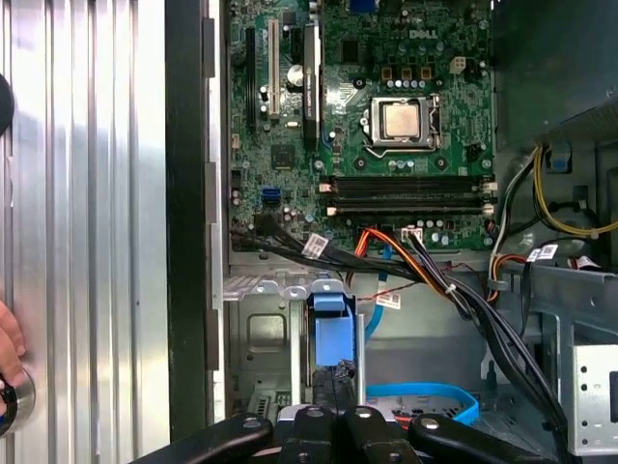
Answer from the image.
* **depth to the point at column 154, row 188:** 368 mm
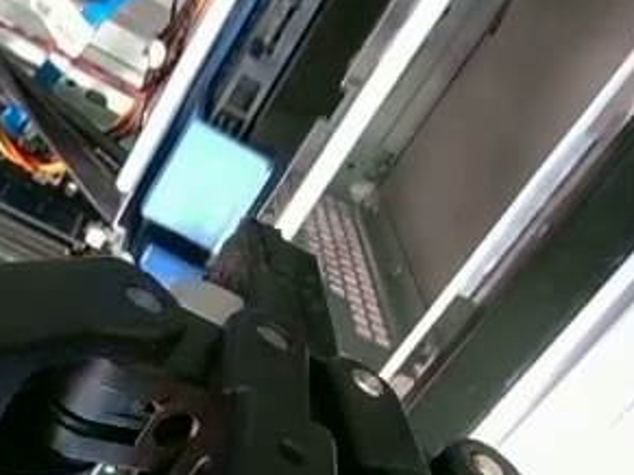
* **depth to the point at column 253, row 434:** 94 mm
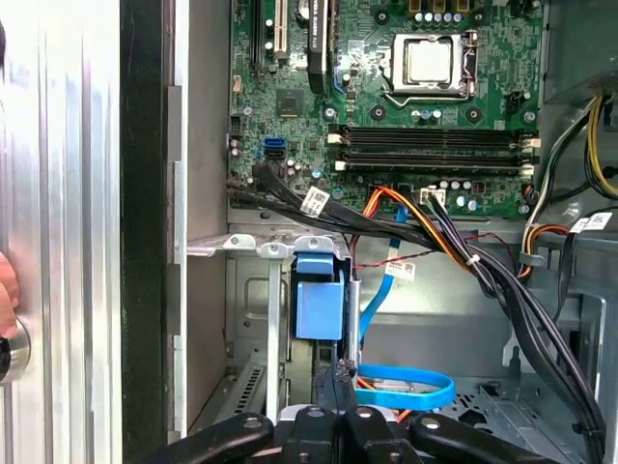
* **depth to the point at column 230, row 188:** 284 mm
